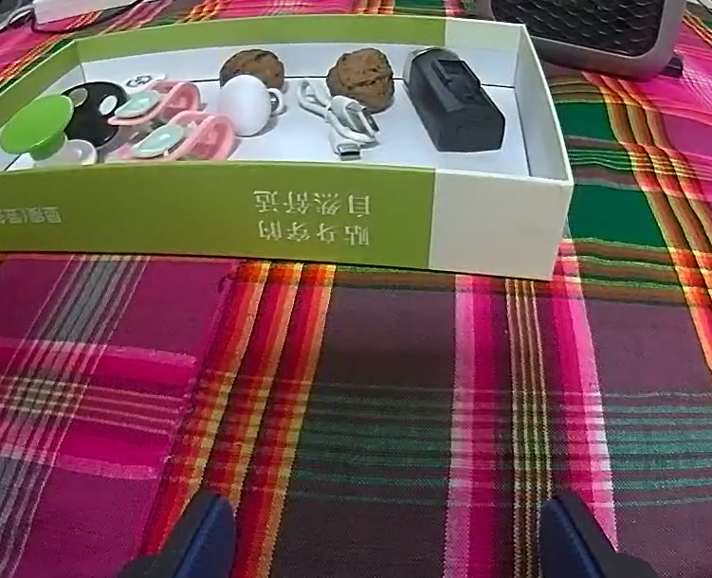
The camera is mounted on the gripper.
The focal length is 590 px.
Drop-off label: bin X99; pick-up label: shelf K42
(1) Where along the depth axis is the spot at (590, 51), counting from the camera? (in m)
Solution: 0.280
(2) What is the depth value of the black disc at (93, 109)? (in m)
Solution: 0.232
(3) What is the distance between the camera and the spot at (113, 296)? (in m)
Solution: 0.174
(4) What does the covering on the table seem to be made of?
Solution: Woven fabric
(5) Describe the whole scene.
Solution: An open green and white box sits on a colorful plaid cloth, holding a row of small items such as pink bands, a white cable, two brown lumps and a black device. A grey and black object with a mesh front stands behind it. Two dark gripper fingers show at the bottom edge.
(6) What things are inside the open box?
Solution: Green and black round-topped items, pink bands, a white knob-like item, a white cable, two brown lumps, a black device
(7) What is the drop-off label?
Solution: Bin X99
